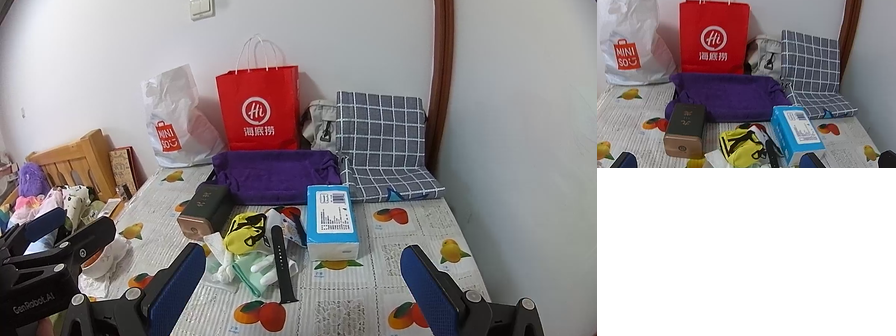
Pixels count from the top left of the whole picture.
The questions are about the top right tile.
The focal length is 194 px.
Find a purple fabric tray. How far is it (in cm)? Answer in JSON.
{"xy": [728, 95], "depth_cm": 61.9}
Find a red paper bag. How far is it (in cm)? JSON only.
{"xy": [714, 37], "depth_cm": 61.9}
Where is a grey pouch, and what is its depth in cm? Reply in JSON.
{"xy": [764, 59], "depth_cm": 68.4}
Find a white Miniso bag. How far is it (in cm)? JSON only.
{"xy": [630, 43], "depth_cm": 51.7}
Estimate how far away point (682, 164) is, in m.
0.399
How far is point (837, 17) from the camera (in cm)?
70.9
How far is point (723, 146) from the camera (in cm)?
38.7
